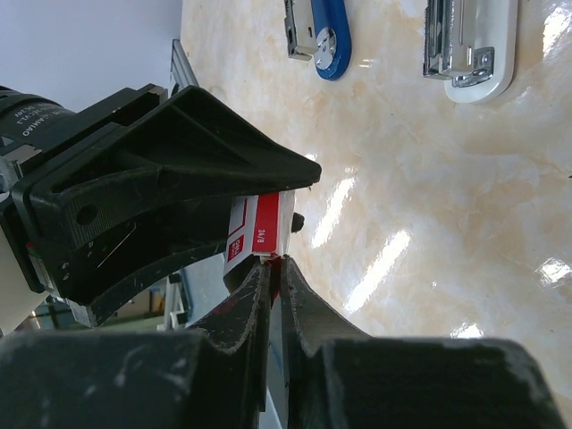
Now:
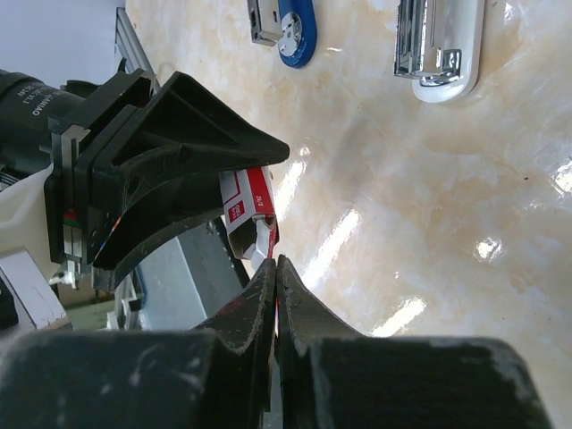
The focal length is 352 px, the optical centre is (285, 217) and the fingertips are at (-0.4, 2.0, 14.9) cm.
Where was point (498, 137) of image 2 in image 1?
[538, 134]
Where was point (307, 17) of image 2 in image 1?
[341, 30]
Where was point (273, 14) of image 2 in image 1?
[308, 30]
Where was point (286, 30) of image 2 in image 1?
[322, 45]
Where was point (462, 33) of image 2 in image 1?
[494, 31]
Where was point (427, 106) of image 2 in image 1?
[461, 107]
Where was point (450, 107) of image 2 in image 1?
[486, 106]
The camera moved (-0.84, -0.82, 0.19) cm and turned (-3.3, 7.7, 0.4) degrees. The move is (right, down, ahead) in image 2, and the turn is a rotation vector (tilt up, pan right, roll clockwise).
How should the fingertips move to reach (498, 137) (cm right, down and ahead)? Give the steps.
Match in image 1: (538, 134)
Lens distortion: small
Corrected for the turn = (538, 134) rotated by (3.3, -7.7, -0.4) degrees = (475, 118)
Disparity in x = 475 − 498 = -23 px
Pixels from centre = 475 − 285 = 190 px
Depth = (focal length × move right − pixels from centre × move ahead) ÷ disparity = (352 × (-0.84) − 190 × 0.19) ÷ (-23) = (-295.68 − 36.1) ÷ (-23) = -331.78 ÷ (-23) = 14.4 cm
Right of the camera = (x − centre x) × depth ÷ focal length = (498 − 285) × 14.4 ÷ 352 = 8.7 cm
Down from the camera = (y − centre y) × depth ÷ focal length = (137 − 217) × 14.4 ÷ 352 = -3.3 cm
From the fingertips = (right, down, depth) − fingertips = (8.7, -3.3, 14.4) − (-0.4, 2.0, 14.9) = (9.1, -5.3, -0.5) cm
Would the fingertips close on that exact spot? no
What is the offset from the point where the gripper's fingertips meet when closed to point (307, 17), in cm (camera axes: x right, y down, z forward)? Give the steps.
Match in image 1: (341, 30)
Lens distortion: small, but there's too little parallax to triangulate reliably
Depth ≈ 23.2 cm
Right of the camera ≈ 1.4 cm
Down from the camera ≈ -13.4 cm
From the fingertips = (right, down, depth) − fingertips = (1.4, -13.4, 23.2) − (-0.4, 2.0, 14.9) = (1.8, -15.4, 8.3) cm
Would the fingertips close on that exact spot? no
